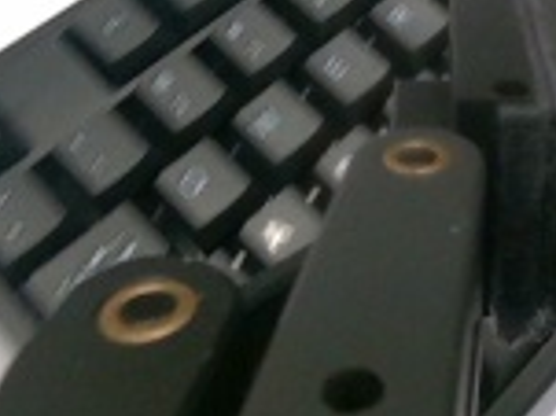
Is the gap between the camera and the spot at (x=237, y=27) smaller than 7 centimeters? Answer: No
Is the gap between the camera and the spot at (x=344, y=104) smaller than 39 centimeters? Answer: Yes
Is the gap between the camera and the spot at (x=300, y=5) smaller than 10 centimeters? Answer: No
